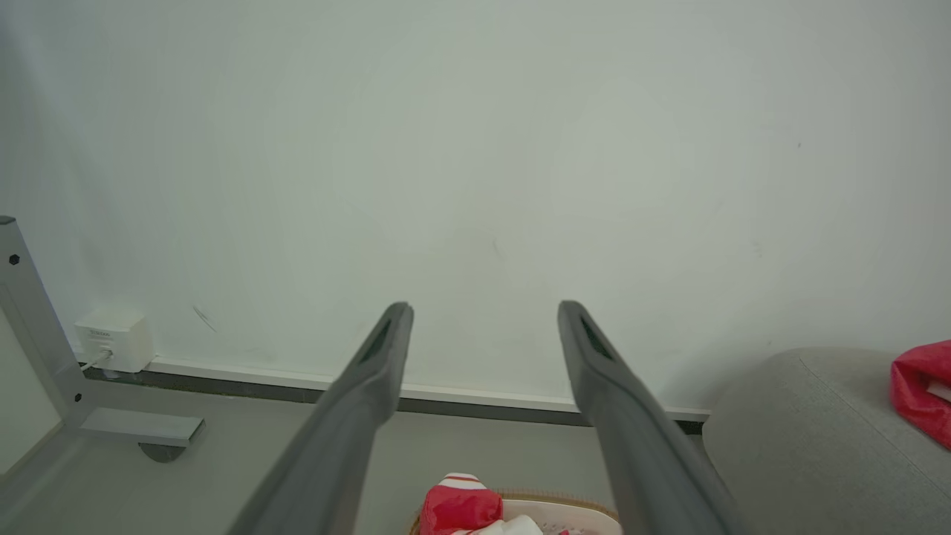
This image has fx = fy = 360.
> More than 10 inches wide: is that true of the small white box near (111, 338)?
No.
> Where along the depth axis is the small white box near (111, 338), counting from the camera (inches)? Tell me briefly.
It's roughly 22.3 inches from the lens.
